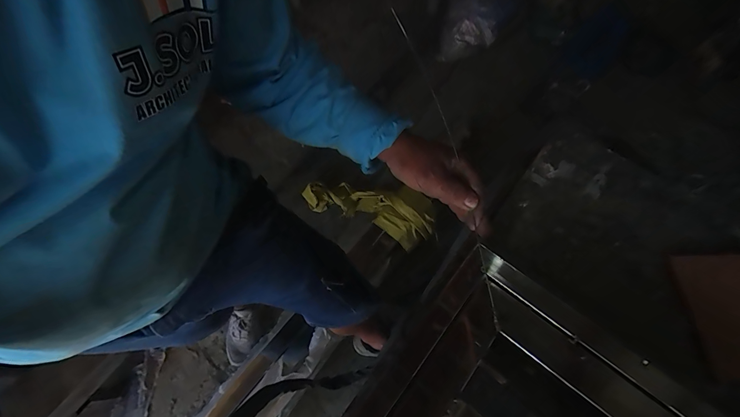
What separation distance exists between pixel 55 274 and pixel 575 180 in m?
0.560

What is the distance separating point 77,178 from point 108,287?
0.109 m

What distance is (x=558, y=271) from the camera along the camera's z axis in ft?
1.320

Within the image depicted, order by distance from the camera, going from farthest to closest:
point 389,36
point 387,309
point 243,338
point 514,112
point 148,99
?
point 389,36
point 514,112
point 243,338
point 387,309
point 148,99

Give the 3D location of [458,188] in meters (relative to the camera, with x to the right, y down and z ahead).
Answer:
(0.096, -0.021, 0.352)

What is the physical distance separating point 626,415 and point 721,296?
20.4 centimetres

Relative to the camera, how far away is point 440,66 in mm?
1502

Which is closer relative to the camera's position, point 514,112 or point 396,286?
point 396,286

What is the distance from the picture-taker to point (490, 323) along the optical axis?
330 millimetres

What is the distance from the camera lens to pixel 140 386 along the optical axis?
3.348 feet

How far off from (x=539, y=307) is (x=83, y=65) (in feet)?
1.358

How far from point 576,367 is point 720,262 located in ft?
0.770

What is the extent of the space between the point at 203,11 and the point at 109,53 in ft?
0.259

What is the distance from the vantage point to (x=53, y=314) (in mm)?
257

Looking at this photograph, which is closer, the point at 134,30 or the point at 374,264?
the point at 134,30

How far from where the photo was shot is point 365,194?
46.53 inches

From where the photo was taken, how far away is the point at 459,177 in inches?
14.16

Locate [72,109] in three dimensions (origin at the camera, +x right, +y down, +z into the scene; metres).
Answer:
(-0.180, -0.060, 0.195)

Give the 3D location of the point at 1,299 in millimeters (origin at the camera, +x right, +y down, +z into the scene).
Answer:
(-257, 64, 226)

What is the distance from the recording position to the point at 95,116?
0.200 m

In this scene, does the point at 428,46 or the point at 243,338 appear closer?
the point at 243,338

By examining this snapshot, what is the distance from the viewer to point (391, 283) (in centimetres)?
108.3

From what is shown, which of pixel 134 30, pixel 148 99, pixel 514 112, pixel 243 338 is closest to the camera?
pixel 134 30
